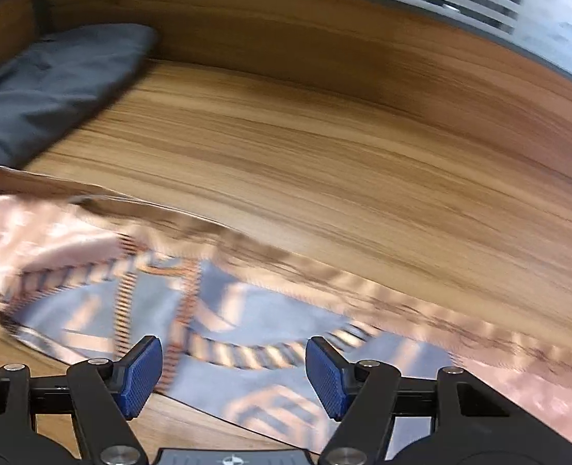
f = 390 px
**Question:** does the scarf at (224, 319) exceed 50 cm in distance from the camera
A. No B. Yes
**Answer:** A

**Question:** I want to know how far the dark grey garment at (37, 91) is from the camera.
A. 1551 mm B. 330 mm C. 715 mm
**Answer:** B

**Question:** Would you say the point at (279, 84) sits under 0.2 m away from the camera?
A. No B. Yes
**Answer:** A

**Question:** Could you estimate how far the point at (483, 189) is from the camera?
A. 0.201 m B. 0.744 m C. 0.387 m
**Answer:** C

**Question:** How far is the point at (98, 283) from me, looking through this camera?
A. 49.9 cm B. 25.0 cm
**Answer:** B

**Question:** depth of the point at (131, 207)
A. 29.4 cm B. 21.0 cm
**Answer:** A

